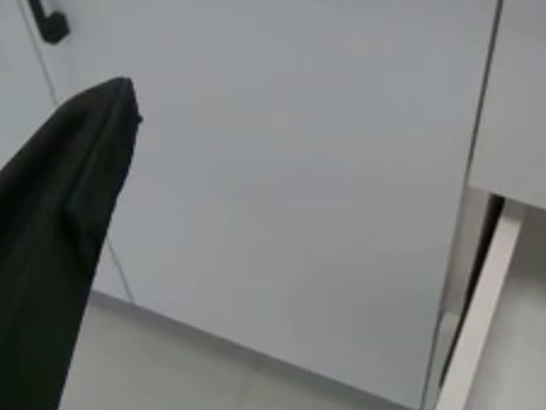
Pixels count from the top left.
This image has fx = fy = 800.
The surface at column 520, row 314 is more remote from the camera than the surface at column 435, row 54 by 19 cm.
Along the camera's viewing axis, the surface at column 115, row 285 is 99 cm out.
Taking depth into account, the surface at column 505, row 110 and the surface at column 360, row 61 are 11 cm apart.
For the surface at column 505, row 110 versus the surface at column 270, row 171, the deeper object is the surface at column 270, row 171.
Checking the surface at column 360, row 61 against the surface at column 319, row 183, the one with less depth is the surface at column 360, row 61.
The real-world distance between the surface at column 319, row 183 and the surface at column 520, row 314 is approximately 22 cm.
Measured in 3D, the distance from the surface at column 435, row 54 to the surface at column 270, row 171 is 22 cm.
